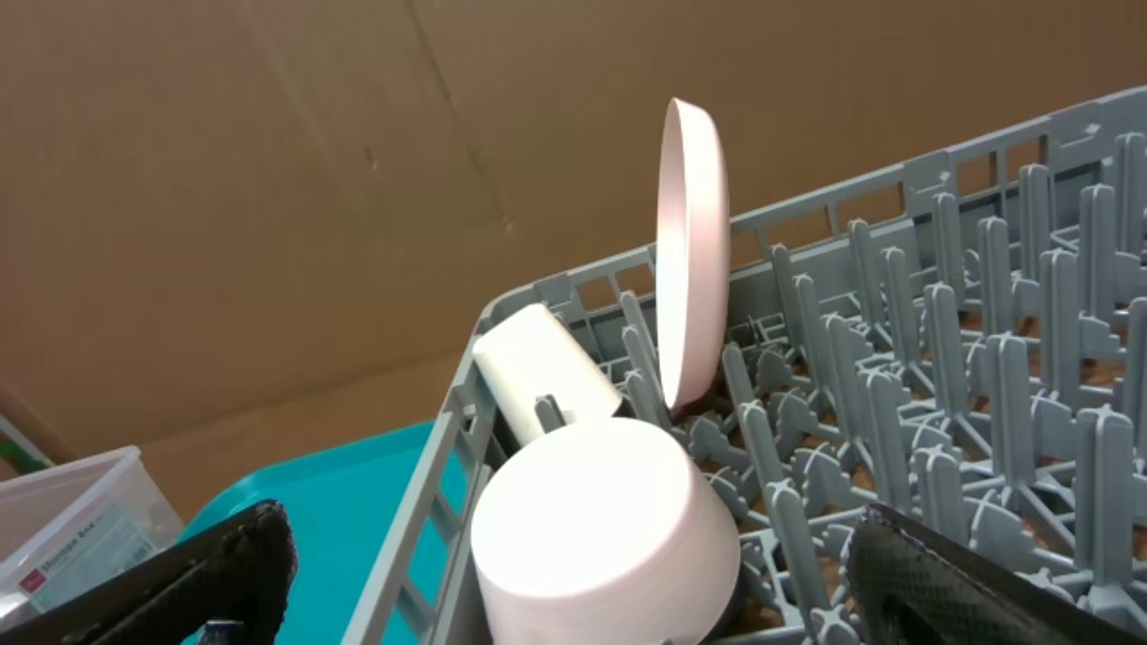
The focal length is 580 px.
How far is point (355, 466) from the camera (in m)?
0.53
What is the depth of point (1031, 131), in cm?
38.5
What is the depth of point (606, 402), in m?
0.36
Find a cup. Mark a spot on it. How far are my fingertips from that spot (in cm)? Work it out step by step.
Where the fingertips would meet: pixel (567, 534), depth ≈ 9.5 cm
Cup: pixel (603, 529), depth ≈ 22.0 cm
Forward = object depth − fingertip depth = 22.0 − 9.5 = 12.5 cm
Right of the fingertips ≈ 1.3 cm
Down from the fingertips ≈ 4.4 cm
Total distance = √(forward² + right² + down²) = √(12.5² + 1.3² + 4.4²) = 13.3 cm
